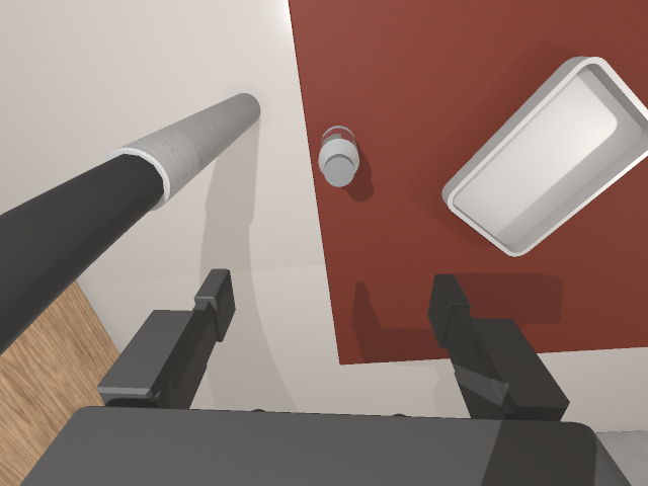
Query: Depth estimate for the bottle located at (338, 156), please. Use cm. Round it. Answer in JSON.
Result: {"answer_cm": 33}
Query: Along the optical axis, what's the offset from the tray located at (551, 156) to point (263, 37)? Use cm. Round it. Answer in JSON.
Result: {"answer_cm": 48}
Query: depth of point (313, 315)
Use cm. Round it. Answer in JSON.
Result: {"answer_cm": 140}
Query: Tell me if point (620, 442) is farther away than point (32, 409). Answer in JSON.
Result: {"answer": true}
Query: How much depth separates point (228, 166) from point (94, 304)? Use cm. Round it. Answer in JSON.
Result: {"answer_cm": 31}
